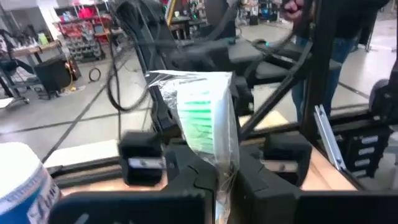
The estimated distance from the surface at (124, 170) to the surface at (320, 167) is 524 millimeters.
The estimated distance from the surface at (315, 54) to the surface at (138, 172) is 432 millimeters.
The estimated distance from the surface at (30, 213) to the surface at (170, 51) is 348 millimeters.
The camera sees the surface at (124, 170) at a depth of 208 millimeters.
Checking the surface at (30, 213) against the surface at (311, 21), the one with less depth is the surface at (30, 213).
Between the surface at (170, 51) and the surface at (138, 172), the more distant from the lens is the surface at (170, 51).
